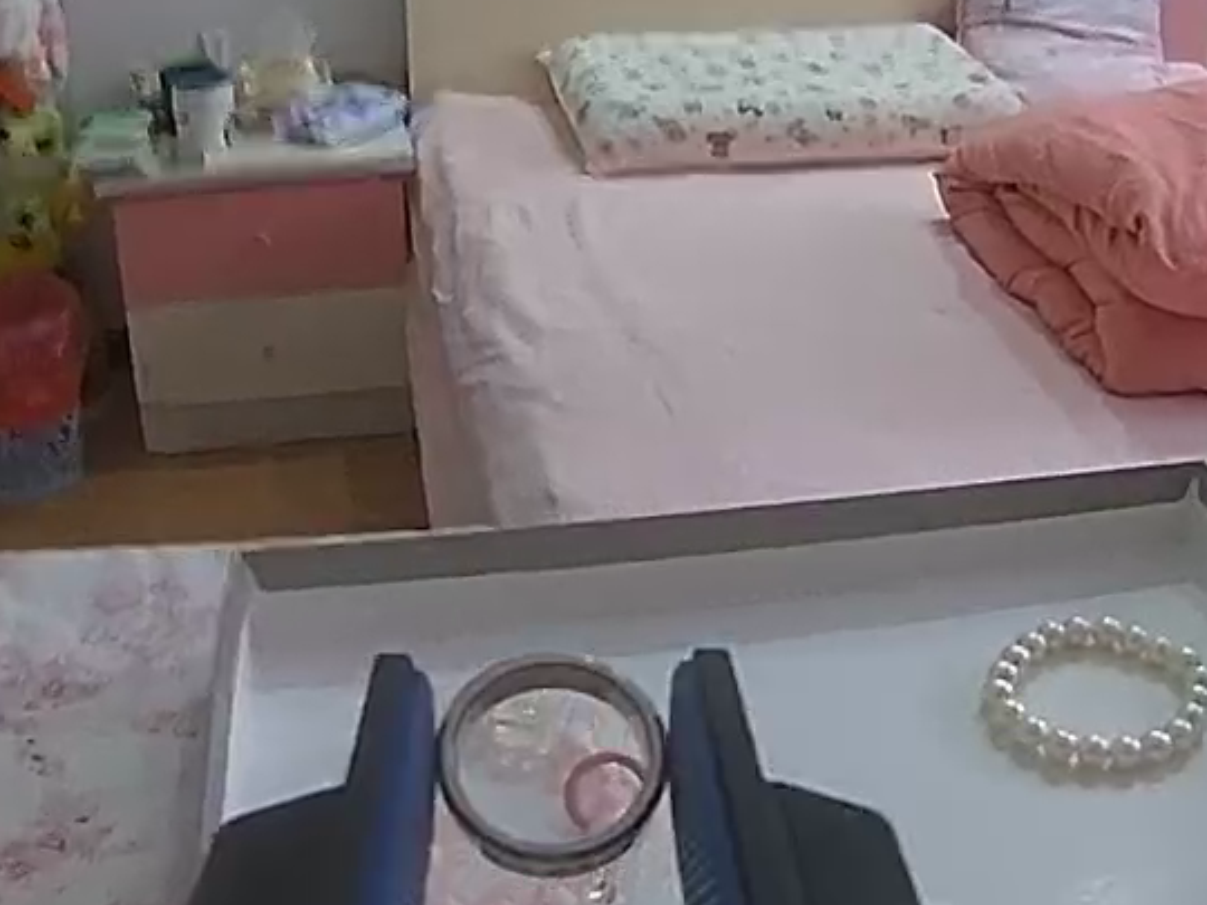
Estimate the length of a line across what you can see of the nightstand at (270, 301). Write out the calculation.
True size ≈ 45.8 cm
Endpoints: (252, 148), (287, 441)
Size in pixels = √((287 − 252)² + (441 − 148)²) = 295 px
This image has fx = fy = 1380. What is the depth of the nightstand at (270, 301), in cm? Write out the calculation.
Depth = focal length × true size / size in pixels = 1380 × 45.8 / 295 = 214.3 cm
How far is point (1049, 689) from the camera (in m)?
0.38
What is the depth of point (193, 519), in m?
1.92
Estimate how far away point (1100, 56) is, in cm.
213.9
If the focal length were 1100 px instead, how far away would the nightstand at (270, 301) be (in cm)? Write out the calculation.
Depth = focal length × true size / size in pixels = 1100 × 45.8 / 295 = 170.8 cm
